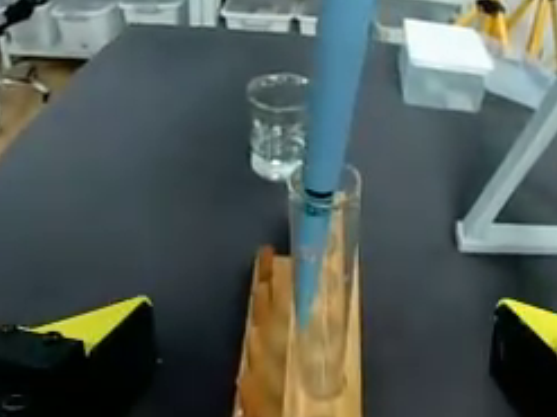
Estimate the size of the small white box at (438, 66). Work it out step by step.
Real span ≈ 11.0 cm
Endpoints: (399, 61), (489, 73)
Span in pixels = √((489 - 399)² + (73 - 61)²) = 91 px
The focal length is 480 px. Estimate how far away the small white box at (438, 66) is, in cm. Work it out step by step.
Distance = focal length · real span / span in pixels = 480 · 11.0 / 91 = 58.0 cm
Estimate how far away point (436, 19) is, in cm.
217.2
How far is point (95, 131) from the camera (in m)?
0.484
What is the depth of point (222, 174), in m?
0.446
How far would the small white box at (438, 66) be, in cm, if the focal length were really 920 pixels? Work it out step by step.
Distance = focal length · real span / span in pixels = 920 · 11.0 / 91 = 111.2 cm
